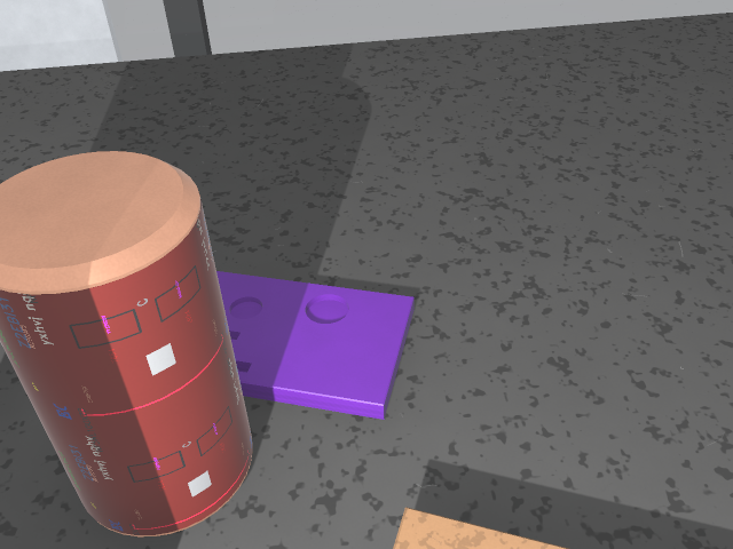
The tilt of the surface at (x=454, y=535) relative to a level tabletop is 0°.
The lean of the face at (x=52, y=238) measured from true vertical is 90°.
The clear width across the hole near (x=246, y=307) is 0.016 m.
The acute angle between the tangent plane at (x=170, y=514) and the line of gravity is 0°.
